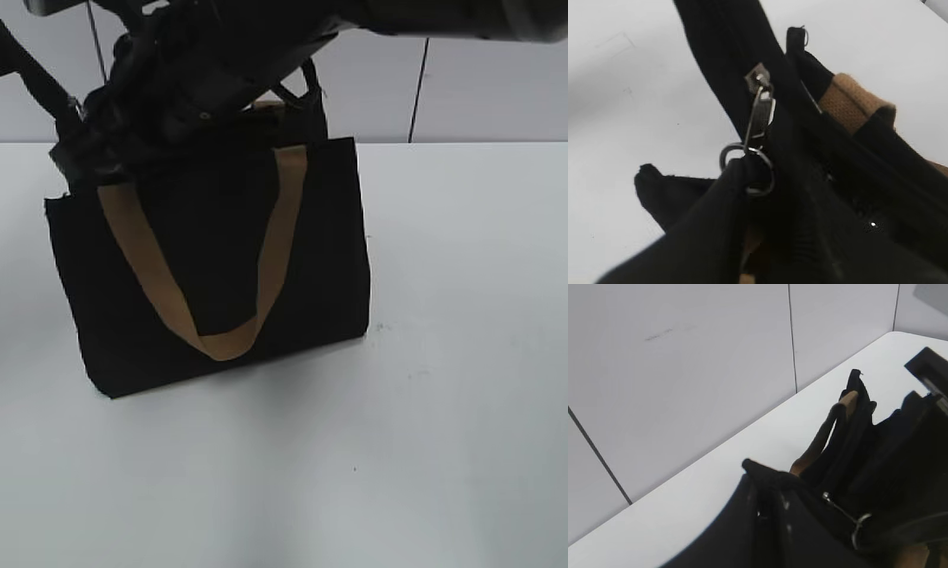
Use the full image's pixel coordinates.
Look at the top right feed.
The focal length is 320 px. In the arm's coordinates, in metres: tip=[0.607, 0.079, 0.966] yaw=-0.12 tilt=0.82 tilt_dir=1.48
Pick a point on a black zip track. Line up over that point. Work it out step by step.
Black zip track: at (719, 34)
Going straight down, the gripper lands at: (768, 184)
Offset right in the picture ~ -0.013 m
Offset up in the picture ~ 0.035 m
Picture right, in the arm's axes = (cos(yaw), sin(yaw)) = (cos(-0.12), sin(-0.12)) = (0.993, -0.120)
Picture up, in the arm's axes = (-sin(yaw), cos(yaw)) = (0.120, 0.993)
Move = offset right * picture right + offset up * picture up = -0.013 * (0.993, -0.120) + 0.035 * (0.120, 0.993) = (-0.009, 0.036) m
New position = tip + move = (0.607, 0.079) + (-0.009, 0.036) = (0.598, 0.115) m
Distance to move = sqrt((-0.009)**2 + 0.036**2) = 0.037 m
Lined up before moving (within 0.02 m)? 0.037 >= 0.02, so no
